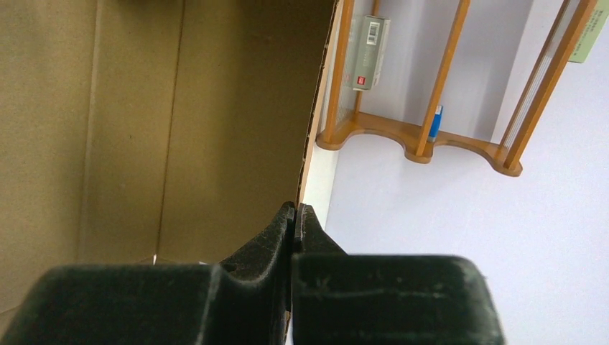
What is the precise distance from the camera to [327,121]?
1.497 ft

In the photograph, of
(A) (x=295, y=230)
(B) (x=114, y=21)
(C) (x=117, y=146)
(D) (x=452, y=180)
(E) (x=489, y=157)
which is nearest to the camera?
(A) (x=295, y=230)

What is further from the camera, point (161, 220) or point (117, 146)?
point (161, 220)

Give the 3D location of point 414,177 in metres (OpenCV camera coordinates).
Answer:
(0.212, 0.012, 0.636)

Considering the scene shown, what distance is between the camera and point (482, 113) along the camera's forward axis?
550 millimetres

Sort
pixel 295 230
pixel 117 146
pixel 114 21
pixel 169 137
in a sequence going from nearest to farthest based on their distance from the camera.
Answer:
1. pixel 295 230
2. pixel 114 21
3. pixel 117 146
4. pixel 169 137

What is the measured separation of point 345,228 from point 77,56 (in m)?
0.664

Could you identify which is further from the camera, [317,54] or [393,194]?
[393,194]

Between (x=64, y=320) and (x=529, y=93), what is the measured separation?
0.582 meters

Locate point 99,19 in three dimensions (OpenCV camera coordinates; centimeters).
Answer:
(-8.9, -6.4, 13.0)

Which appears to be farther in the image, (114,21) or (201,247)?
(201,247)

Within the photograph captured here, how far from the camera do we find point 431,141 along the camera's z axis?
516 mm

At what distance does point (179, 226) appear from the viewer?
20.3 cm

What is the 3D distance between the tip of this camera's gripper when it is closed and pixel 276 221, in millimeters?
37

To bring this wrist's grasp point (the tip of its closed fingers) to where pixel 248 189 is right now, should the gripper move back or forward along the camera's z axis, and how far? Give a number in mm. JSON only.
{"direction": "forward", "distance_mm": 44}

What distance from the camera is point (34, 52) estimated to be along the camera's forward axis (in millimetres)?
112

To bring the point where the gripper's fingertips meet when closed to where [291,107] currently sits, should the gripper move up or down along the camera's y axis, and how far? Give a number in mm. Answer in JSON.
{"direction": "up", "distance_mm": 56}

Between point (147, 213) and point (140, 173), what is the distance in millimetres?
28

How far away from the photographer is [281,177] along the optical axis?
0.186m

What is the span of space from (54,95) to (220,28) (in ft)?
0.302

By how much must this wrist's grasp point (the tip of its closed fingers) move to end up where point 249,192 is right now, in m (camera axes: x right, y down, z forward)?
(-0.032, -0.006, 0.044)

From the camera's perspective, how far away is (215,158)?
195 mm

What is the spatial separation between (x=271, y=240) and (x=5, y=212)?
4.24 inches

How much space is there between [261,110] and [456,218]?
22.57 inches

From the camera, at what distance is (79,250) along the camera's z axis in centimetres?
15.3

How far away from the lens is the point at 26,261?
0.429 ft

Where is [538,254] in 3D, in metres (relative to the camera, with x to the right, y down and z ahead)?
(0.448, 0.162, 0.604)
